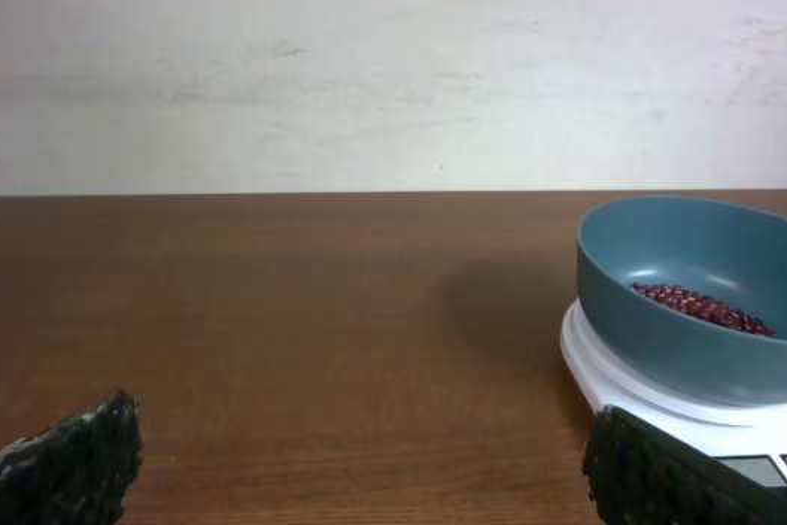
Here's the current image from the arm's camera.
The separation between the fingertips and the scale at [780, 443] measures 11.7 in.
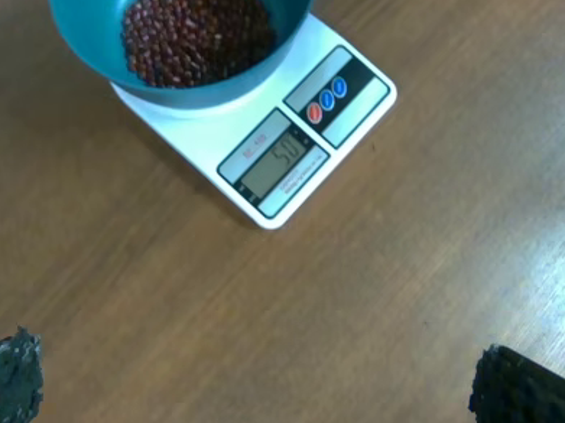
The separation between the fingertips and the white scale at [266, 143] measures 10.4 in.
